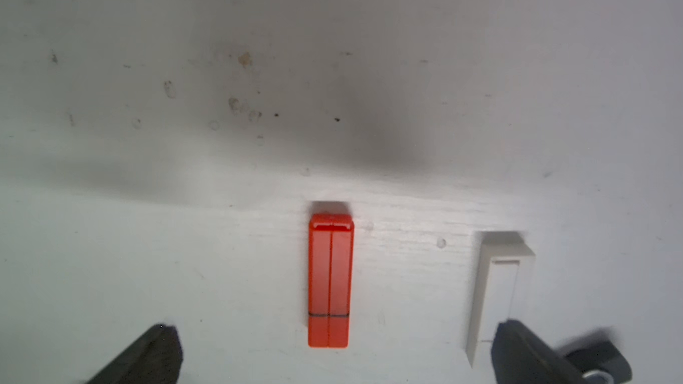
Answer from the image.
object width the red flash drive	1.6 centimetres
the red flash drive camera depth	12.4 centimetres
